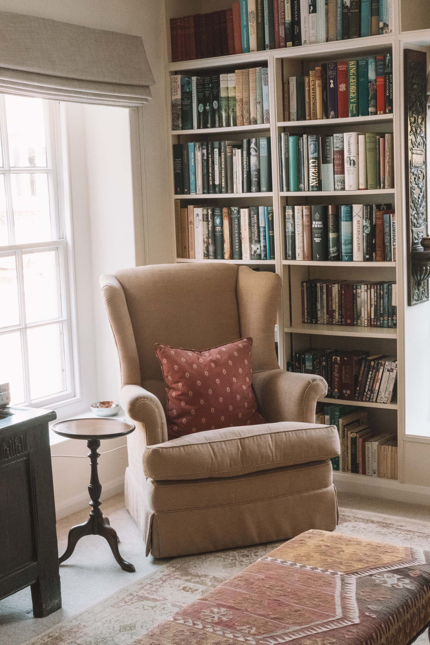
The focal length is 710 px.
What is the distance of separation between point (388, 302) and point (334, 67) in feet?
3.69

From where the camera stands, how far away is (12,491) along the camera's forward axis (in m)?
2.29

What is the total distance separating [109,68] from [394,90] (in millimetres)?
1286

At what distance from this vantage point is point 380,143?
324cm

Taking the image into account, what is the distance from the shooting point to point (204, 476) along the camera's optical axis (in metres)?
2.70

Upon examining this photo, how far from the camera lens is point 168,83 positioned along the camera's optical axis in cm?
368

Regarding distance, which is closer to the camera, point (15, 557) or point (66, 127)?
point (15, 557)

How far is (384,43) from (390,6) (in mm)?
155

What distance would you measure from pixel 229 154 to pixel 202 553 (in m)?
1.94

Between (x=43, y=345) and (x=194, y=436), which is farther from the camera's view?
(x=43, y=345)

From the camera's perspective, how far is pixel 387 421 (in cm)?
371

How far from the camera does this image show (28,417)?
2.36m

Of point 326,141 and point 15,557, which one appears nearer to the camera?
point 15,557

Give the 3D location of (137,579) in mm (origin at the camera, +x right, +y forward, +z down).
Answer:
(-287, 2645, 957)

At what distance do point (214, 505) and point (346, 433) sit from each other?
103cm

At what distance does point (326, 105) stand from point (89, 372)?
1.77 metres

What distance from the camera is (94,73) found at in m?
3.16

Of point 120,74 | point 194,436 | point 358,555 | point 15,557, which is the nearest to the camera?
point 358,555

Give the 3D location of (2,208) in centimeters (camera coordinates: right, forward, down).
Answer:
(-95, 316, -51)

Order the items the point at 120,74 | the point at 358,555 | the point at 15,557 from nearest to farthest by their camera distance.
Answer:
the point at 358,555
the point at 15,557
the point at 120,74

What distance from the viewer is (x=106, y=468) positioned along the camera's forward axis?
3.54 meters

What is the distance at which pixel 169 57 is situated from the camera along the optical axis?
3.67 m

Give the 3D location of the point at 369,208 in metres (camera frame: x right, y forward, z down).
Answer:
(0.72, 3.31, -0.53)
